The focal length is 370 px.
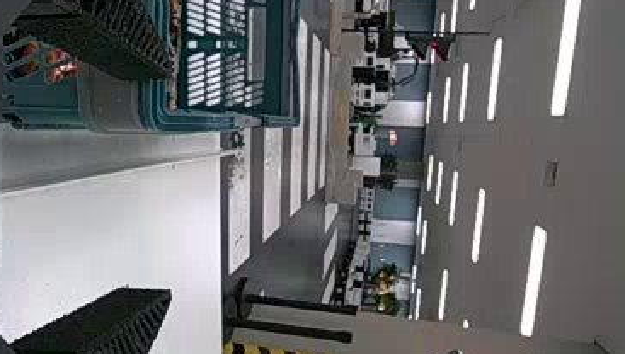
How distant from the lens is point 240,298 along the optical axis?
277.6cm

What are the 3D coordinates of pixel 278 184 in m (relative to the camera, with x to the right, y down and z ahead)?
(-0.338, 0.078, 3.665)

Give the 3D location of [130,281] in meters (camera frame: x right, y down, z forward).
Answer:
(-0.210, 0.121, 0.418)

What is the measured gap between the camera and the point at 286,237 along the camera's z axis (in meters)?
4.171

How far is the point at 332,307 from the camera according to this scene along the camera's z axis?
2.763 m

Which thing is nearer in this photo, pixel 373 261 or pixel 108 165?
pixel 108 165

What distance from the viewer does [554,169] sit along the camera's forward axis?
3665 mm

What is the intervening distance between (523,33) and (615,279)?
3483mm

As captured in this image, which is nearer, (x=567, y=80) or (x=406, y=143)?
(x=567, y=80)

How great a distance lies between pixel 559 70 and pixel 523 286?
7.752ft

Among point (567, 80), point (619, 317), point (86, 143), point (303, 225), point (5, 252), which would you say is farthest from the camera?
point (303, 225)

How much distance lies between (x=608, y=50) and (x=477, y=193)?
3811 mm

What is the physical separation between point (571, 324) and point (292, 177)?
2955mm

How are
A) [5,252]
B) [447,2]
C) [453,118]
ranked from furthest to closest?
[447,2] > [453,118] > [5,252]

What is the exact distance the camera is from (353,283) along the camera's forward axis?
975.9cm

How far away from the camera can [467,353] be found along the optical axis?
2.601 metres

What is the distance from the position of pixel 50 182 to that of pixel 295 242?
4.447 metres

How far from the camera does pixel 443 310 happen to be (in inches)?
328.46

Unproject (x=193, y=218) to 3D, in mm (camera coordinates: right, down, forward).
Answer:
(-180, 63, 554)

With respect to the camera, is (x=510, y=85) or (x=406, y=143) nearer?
(x=510, y=85)

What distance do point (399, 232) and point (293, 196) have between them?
33.171 ft

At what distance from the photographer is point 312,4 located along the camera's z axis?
469.3cm

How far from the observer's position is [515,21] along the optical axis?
5.211 meters
